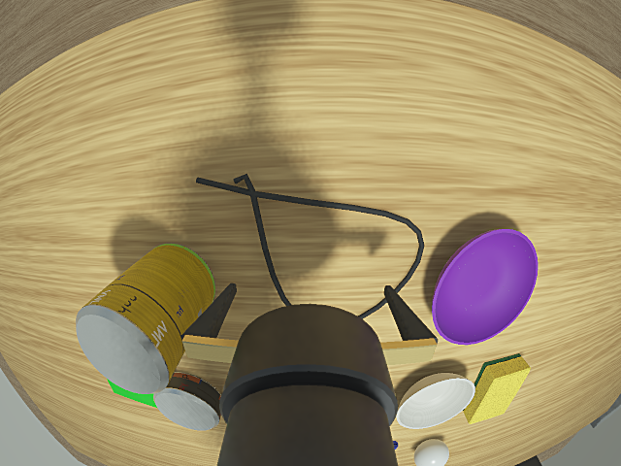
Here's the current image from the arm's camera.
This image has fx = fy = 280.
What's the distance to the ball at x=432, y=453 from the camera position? 29 cm
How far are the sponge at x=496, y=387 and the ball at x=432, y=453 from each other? 15 cm
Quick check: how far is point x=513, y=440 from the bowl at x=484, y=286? 51 cm
